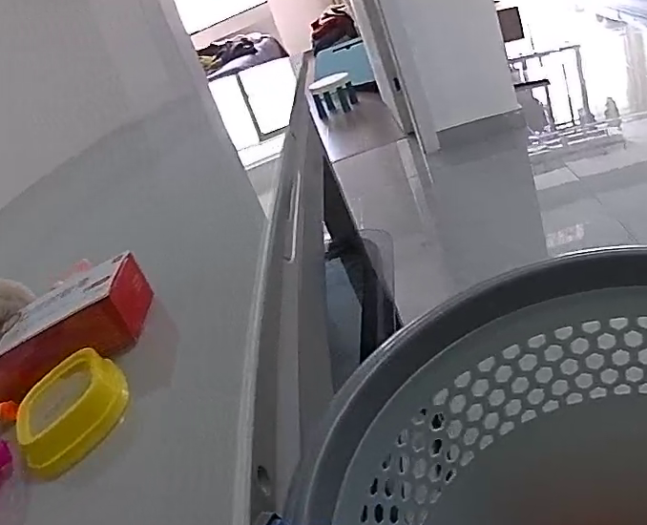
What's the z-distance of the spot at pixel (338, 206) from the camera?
Its depth is about 44.9 in.

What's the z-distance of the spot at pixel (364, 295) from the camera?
Its depth is about 35.3 in.

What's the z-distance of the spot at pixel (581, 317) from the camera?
Its depth is about 10.7 in.

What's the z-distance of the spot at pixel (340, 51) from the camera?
Its depth is about 141.3 in.

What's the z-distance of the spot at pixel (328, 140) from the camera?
Its depth is about 121.8 in.

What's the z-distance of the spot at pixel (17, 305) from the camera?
Its depth is about 15.3 in.

